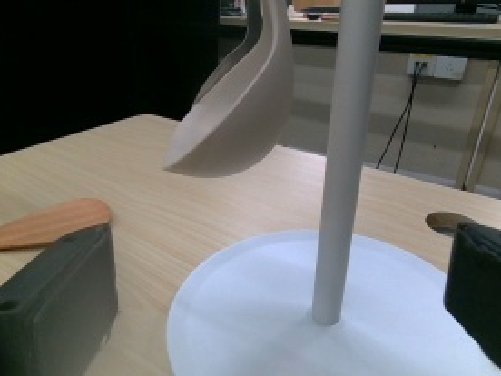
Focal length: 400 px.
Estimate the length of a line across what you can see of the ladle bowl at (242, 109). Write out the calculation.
True span ≈ 7.0 cm
Edges: (203, 176), (287, 22)
Apparent span = √((287 - 203)² + (176 - 22)²) = 175 px
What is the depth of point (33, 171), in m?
0.50
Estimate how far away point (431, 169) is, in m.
1.43
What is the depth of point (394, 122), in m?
1.42
